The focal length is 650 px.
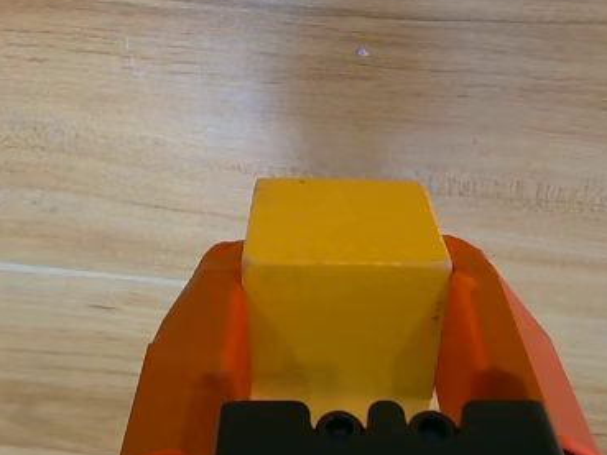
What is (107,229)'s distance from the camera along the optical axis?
222 millimetres

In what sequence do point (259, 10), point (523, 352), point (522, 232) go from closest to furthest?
point (523, 352) → point (259, 10) → point (522, 232)

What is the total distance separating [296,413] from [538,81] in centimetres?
14.6

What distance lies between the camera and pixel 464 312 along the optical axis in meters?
0.115

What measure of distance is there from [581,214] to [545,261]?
0.067 feet

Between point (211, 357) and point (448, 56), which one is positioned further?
point (448, 56)

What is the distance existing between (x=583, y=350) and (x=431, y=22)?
0.436ft

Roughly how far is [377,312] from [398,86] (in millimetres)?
89

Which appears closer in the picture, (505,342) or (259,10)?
(505,342)

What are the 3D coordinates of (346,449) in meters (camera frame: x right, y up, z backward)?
(0.005, -0.026, -0.076)

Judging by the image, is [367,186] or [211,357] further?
[367,186]

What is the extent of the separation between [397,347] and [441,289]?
0.054ft

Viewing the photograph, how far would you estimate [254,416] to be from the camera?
3.19 inches

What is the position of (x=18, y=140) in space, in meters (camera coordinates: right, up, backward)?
(-0.092, 0.028, -0.209)

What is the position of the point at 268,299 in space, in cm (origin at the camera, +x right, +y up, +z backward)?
(-0.7, -1.4, -12.7)

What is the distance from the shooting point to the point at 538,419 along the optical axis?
0.080 m

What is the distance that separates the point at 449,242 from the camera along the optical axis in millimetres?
136

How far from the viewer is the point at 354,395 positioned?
14.0 cm

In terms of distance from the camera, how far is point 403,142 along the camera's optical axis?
202mm

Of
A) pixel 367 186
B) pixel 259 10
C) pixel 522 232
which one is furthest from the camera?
pixel 522 232

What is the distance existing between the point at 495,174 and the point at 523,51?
0.039 meters

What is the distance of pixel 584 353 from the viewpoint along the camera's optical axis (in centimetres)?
23.4

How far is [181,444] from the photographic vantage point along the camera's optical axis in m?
0.091
